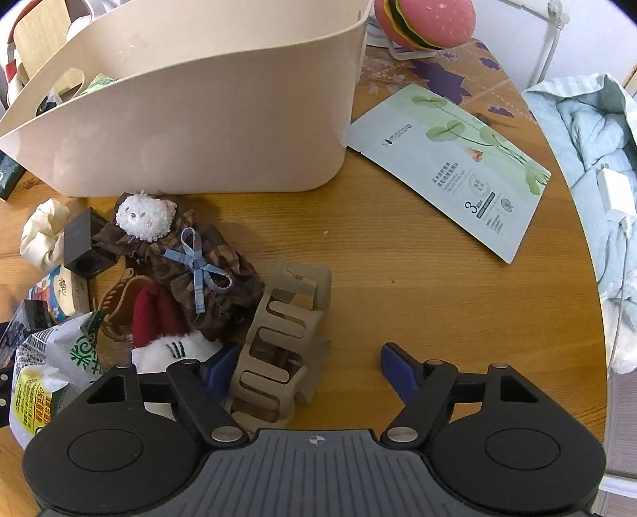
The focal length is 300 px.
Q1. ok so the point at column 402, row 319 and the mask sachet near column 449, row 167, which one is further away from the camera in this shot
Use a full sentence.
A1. Comparing how far the point at column 402, row 319 and the mask sachet near column 449, row 167 are from the camera, the farther is the mask sachet near column 449, row 167.

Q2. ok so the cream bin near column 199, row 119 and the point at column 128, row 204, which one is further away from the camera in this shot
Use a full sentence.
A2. Comparing how far the cream bin near column 199, row 119 and the point at column 128, row 204 are from the camera, the farther is the point at column 128, row 204.

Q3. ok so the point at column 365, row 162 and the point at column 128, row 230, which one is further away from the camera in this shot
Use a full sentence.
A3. Comparing how far the point at column 365, row 162 and the point at column 128, row 230 are from the camera, the farther is the point at column 365, row 162.

